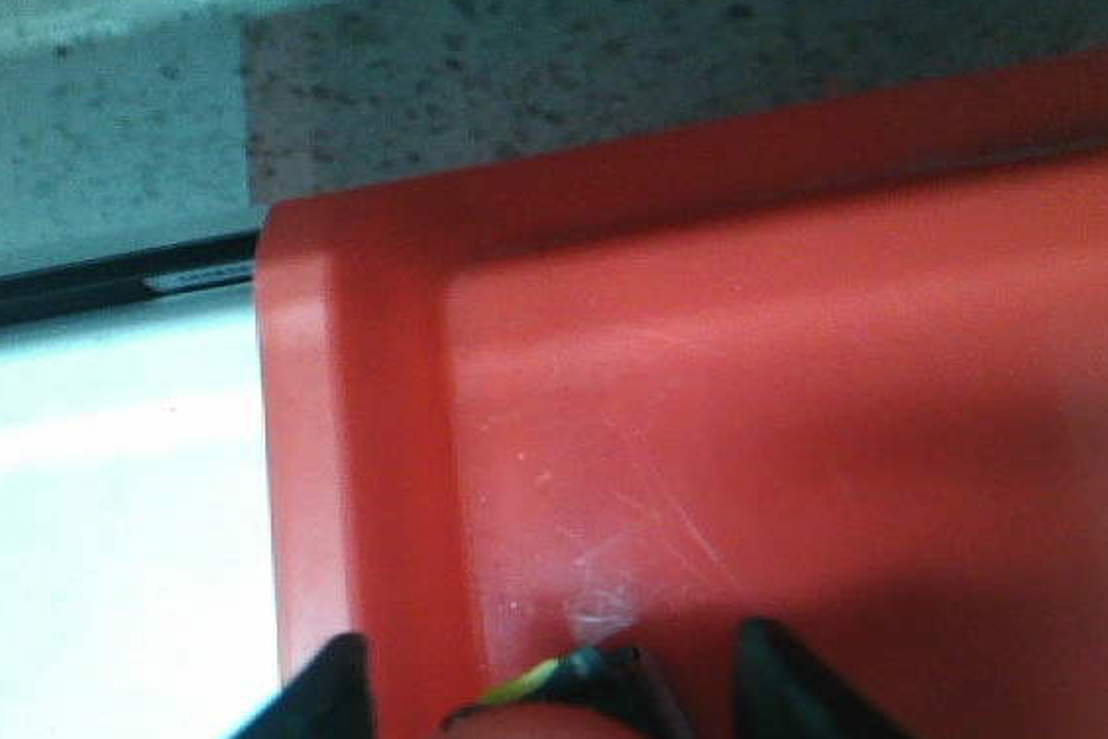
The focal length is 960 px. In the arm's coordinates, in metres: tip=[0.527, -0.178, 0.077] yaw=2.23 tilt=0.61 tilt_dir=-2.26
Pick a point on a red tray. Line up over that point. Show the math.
Red tray: at (657, 390)
Spot straight below the gripper: (572, 702)
Offset right in the picture ≈ 0.010 m
Offset up in the picture ≈ 0.052 m
Picture right, in the arm's axes = (cos(yaw), sin(yaw)) = (cos(2.23), sin(2.23)) = (-0.612, 0.790)
Picture up, in the arm's axes = (-sin(yaw), cos(yaw)) = (-0.790, -0.612)
Move = offset right × picture right + offset up × picture up = 0.010 × (-0.612, 0.790) + 0.052 × (-0.790, -0.612) = (-0.047, -0.024) m
Target = tip + move = (0.527, -0.178) + (-0.047, -0.024) = (0.480, -0.202) m
Length of the move = √((-0.047)² + (-0.024)²) = 0.053 m
Lined up before the move (within 0.02 m)? 0.053 ≥ 0.02, so no
